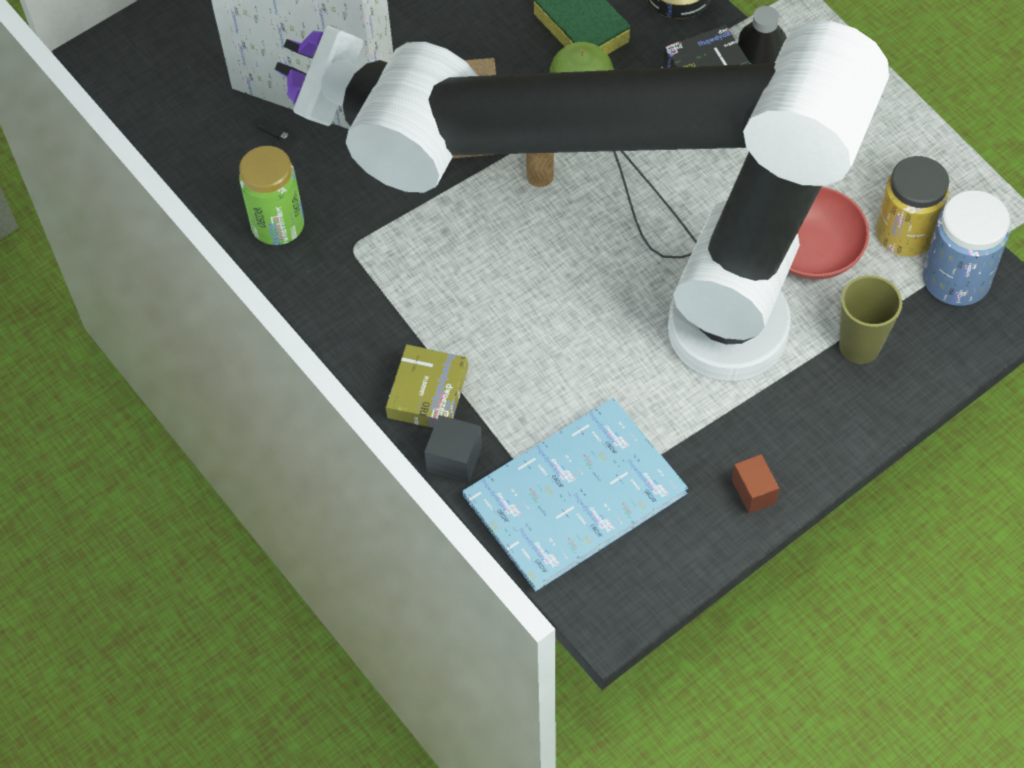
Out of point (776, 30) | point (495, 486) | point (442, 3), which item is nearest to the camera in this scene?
point (495, 486)

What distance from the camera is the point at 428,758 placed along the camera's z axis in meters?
2.619

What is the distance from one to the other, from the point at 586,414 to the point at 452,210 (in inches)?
12.91

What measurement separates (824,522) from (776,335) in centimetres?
67.1

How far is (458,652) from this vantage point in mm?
2065

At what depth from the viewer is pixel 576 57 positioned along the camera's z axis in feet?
7.660

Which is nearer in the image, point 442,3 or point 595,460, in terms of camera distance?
point 595,460

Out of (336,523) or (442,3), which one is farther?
(442,3)

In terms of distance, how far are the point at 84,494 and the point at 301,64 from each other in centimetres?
84.4

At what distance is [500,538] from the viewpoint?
2085mm

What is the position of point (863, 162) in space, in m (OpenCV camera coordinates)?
(0.427, -0.269, 2.338)

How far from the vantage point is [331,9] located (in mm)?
2186

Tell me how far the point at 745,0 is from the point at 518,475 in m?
1.421

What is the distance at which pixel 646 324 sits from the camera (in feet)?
7.319

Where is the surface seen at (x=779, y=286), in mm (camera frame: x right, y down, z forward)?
(291, -106, 2093)

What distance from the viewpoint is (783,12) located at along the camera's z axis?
8.057 ft

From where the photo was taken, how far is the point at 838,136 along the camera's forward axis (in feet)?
5.768
